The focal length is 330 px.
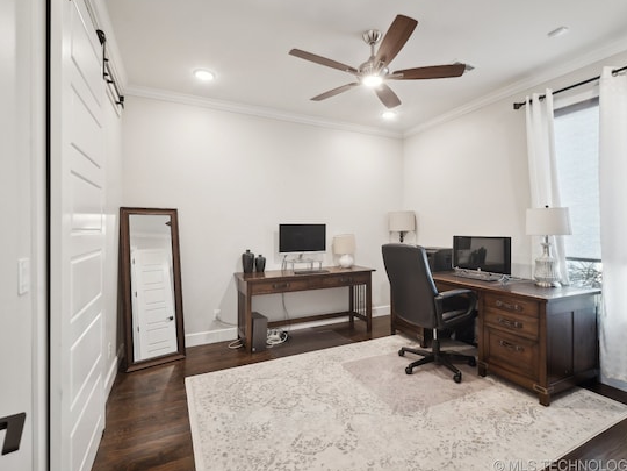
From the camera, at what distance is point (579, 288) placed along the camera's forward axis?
252 centimetres

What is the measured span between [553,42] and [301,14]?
1.98 metres

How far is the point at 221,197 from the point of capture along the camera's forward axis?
3.81m

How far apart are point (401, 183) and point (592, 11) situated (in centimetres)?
293

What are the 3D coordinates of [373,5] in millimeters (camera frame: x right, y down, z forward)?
(396, -1500, 2087)

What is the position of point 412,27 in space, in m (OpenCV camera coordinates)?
(0.56, -1.17, 1.79)

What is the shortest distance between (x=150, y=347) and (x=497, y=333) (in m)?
3.13

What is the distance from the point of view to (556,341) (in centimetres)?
229

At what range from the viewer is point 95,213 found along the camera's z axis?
192 cm

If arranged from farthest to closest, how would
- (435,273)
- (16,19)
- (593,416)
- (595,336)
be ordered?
1. (435,273)
2. (595,336)
3. (593,416)
4. (16,19)

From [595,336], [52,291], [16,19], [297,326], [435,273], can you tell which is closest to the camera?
[16,19]

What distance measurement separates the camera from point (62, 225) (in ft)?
4.30

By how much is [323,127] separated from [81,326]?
350 centimetres

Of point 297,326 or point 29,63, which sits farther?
point 297,326

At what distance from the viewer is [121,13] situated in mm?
2275

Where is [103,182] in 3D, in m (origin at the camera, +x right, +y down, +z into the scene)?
(-1.32, -0.34, 2.15)

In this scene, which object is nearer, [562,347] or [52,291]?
[52,291]

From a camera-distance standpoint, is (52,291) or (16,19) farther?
(52,291)

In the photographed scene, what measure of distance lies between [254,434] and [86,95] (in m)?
2.12

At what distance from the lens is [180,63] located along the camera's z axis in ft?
9.57

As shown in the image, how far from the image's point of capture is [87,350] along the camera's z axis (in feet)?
5.76

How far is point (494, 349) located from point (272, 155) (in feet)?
10.2

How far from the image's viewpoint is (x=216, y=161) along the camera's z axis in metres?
3.78
